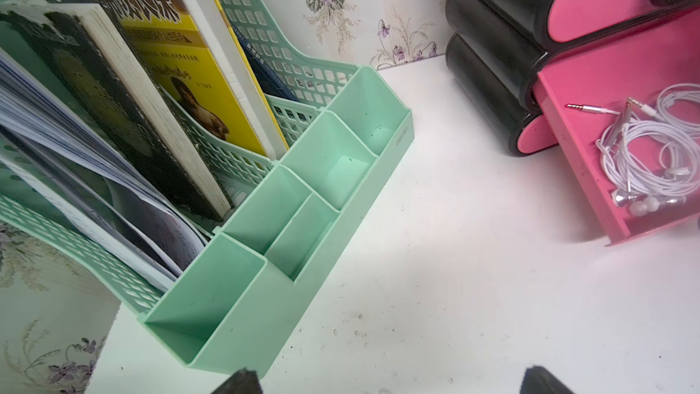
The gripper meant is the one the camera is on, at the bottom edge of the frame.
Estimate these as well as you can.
<question>Which is nearer the fingertip pads, the yellow book seen at (200, 71) or the green organizer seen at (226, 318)? Format: JSON</question>
<answer>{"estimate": "green organizer"}</answer>
